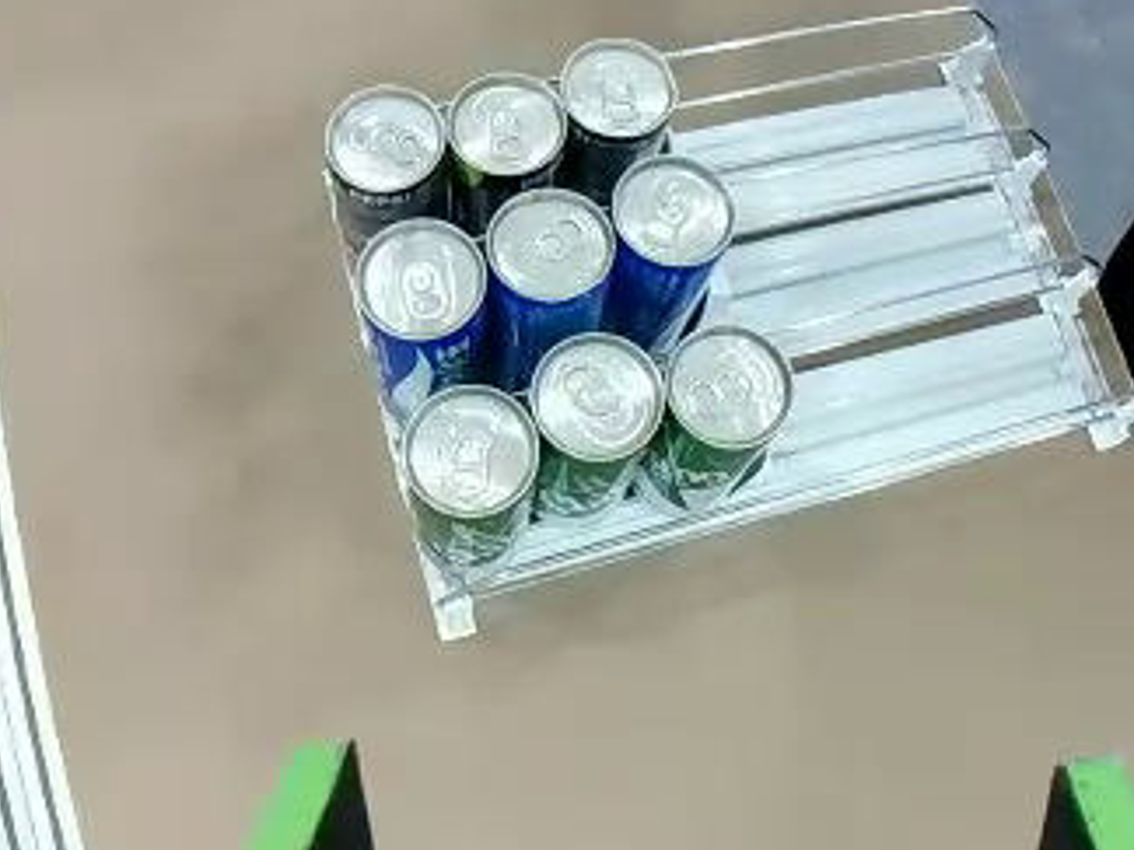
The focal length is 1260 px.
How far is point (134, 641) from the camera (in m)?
0.56
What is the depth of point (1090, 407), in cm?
65.9
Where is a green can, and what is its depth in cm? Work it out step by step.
Location: (470, 438)
Opposite edges: (407, 479), (533, 479)
Apparent span = 533 − 407 = 126 px
True span ≈ 4.7 cm
Depth = focal length × true span ÷ apparent span = 1260 × 4.7 ÷ 126 = 47.0 cm
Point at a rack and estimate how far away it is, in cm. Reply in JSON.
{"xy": [901, 260], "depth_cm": 66.9}
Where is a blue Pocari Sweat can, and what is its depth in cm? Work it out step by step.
Location: (418, 271)
Opposite edges: (365, 320), (484, 320)
Apparent span = 484 − 365 = 119 px
True span ≈ 4.7 cm
Depth = focal length × true span ÷ apparent span = 1260 × 4.7 ÷ 119 = 49.8 cm
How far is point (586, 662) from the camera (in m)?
0.59
